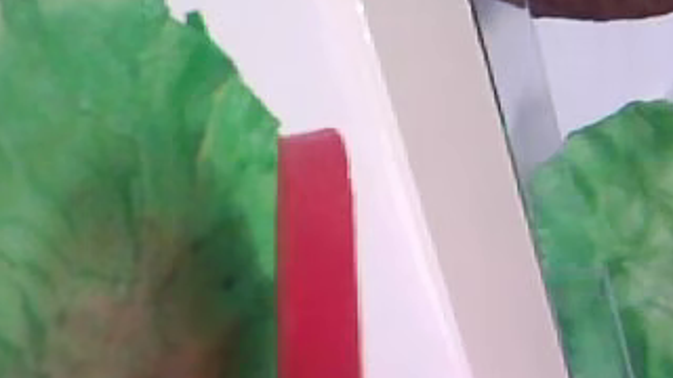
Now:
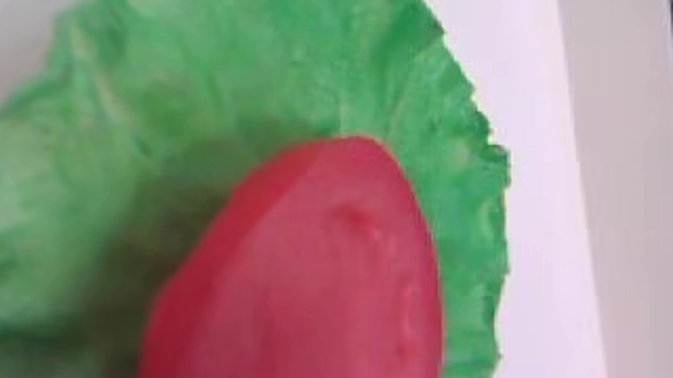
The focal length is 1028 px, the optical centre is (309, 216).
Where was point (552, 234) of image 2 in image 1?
[401, 262]
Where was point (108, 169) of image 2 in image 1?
out of view
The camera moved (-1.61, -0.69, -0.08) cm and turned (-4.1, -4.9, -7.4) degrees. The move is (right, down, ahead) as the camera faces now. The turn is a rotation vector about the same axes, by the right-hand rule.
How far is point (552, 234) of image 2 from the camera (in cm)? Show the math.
In image 1: (401, 262)
Lens distortion: small
Corrected for the turn = (401, 262) rotated by (4.1, 4.9, 7.4) degrees = (488, 206)
Shift in x = 488 − 552 = -64 px
Pixels from centre = 488 − 309 = 179 px
Depth = (focal length × move right − pixels from centre × move ahead) ÷ shift = (1028 × (-1.61) − 179 × (-0.08)) ÷ (-64) = (-1655.08 − (-14.32)) ÷ (-64) = -1640.76 ÷ (-64) = 25.6 cm
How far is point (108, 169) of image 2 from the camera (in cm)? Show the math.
In image 1: out of view, so can't triangulate
Estimated depth ≈ 13.6 cm
